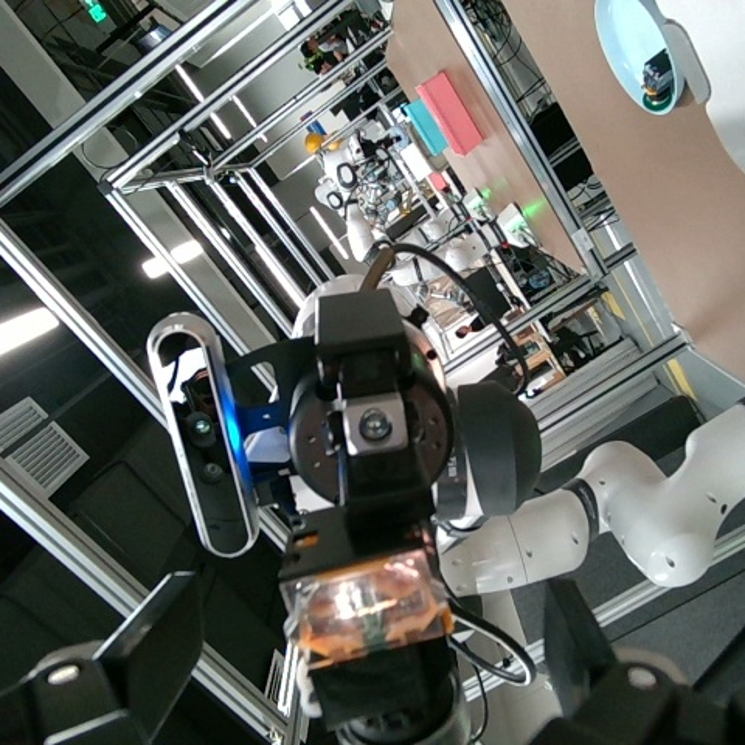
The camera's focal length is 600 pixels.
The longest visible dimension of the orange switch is 56 mm.
